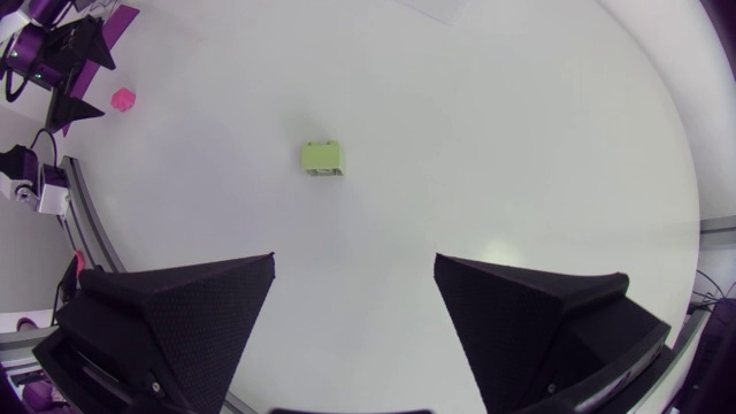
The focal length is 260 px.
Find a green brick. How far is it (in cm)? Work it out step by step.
Position in the image: (322, 156)
Opposite edges: (299, 158), (342, 158)
Span in pixels = 342 - 299 = 43 px
True span ~ 3.3 cm
Distance = focal length * true span / span in pixels = 260 * 3.3 / 43 = 20.0 cm
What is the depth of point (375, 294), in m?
0.213
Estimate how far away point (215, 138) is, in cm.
24.5
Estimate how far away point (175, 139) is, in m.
0.251
